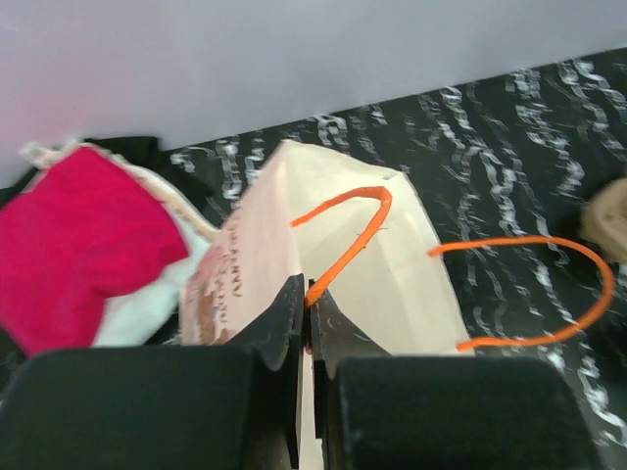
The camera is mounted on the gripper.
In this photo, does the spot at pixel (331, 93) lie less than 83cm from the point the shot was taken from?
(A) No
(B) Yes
B
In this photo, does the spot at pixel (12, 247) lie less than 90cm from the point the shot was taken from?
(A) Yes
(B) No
A
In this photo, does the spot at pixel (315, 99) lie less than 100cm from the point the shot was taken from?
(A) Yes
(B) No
A
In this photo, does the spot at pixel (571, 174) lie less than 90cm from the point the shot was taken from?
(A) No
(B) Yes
B
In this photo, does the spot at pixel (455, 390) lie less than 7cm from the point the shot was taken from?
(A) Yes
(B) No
A
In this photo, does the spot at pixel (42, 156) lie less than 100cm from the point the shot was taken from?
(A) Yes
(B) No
A
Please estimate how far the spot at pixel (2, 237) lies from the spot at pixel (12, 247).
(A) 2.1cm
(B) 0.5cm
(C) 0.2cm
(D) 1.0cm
A
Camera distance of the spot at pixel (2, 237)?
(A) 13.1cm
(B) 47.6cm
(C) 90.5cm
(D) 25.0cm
B
